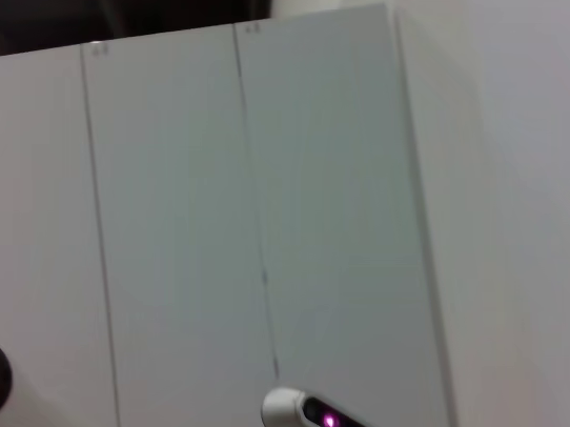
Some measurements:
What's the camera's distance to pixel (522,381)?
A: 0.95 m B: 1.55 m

A

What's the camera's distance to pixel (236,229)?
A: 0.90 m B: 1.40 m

B

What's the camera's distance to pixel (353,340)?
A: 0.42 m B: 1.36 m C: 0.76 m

B

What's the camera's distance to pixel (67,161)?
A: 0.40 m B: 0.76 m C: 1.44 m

C

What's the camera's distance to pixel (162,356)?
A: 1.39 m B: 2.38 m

A

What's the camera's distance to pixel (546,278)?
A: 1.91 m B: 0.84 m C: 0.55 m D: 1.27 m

B

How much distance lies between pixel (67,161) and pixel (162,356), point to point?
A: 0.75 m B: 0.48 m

B

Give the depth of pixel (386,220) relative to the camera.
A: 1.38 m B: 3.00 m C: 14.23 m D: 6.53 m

A

